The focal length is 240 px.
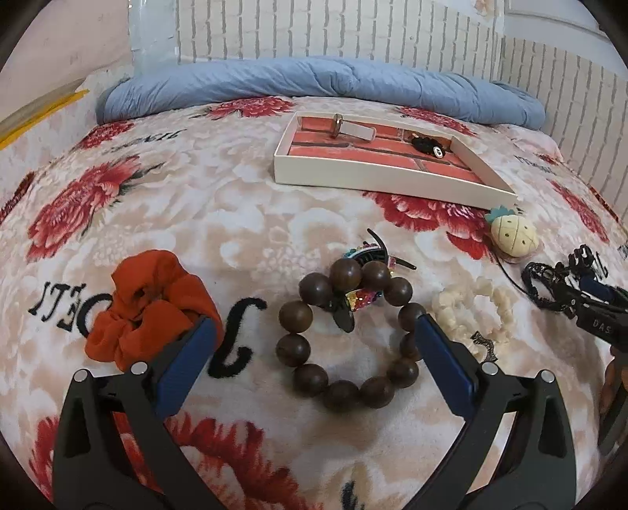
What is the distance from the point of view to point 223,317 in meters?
0.150

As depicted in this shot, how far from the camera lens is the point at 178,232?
0.203m

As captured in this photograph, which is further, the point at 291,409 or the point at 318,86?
the point at 318,86

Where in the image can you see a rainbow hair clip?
[370, 255]

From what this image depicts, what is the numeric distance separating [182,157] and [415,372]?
403 millimetres

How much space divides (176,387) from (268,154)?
0.309m

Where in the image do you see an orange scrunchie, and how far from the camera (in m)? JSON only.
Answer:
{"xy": [151, 310], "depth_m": 0.111}

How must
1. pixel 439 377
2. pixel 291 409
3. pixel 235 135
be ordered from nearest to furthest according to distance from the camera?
1. pixel 439 377
2. pixel 291 409
3. pixel 235 135

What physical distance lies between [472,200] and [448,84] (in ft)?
2.688

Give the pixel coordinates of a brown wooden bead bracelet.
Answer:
(345, 334)

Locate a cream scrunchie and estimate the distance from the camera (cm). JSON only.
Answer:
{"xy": [473, 314], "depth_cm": 15.8}

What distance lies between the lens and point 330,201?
252 mm

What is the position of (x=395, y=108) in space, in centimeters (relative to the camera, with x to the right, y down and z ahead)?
(27.4, -47.4, 68.0)

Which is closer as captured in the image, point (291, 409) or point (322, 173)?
point (291, 409)

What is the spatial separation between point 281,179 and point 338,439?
0.244 metres

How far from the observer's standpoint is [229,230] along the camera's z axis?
0.208 metres

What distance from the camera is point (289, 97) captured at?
69.0 cm

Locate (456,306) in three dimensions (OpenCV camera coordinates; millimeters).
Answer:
(100, 40, 147)

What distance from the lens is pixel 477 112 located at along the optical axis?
2.295ft

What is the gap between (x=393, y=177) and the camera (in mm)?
249

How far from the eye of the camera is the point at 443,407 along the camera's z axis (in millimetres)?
109
